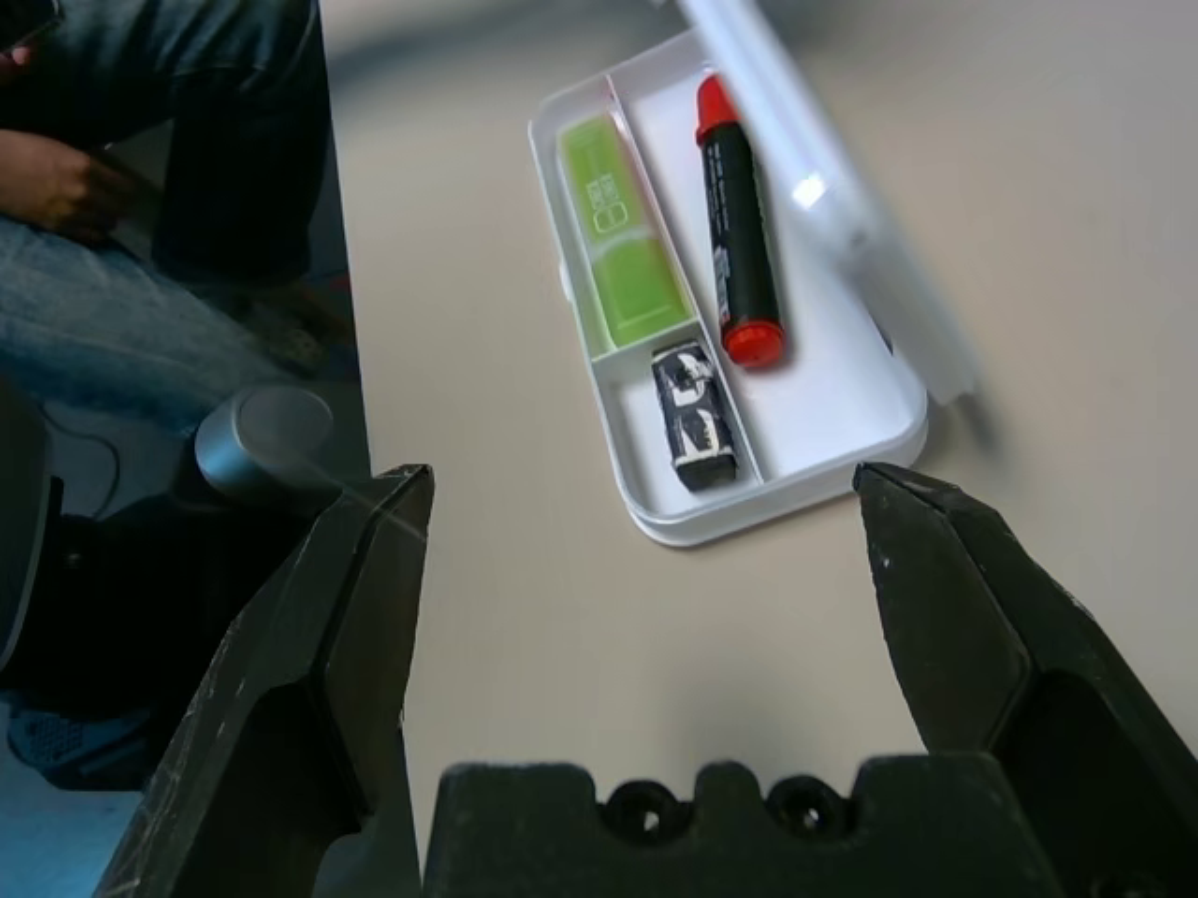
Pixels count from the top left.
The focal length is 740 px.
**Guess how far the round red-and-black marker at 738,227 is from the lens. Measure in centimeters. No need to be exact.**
23 centimeters

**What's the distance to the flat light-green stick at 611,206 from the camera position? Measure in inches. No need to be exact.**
10 inches

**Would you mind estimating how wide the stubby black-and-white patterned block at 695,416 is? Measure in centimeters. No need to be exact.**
2 centimeters

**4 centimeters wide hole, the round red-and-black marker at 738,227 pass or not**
Yep

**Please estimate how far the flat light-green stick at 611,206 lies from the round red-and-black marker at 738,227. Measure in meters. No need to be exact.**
0.05 meters

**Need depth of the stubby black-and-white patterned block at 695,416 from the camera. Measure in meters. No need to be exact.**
0.21 meters

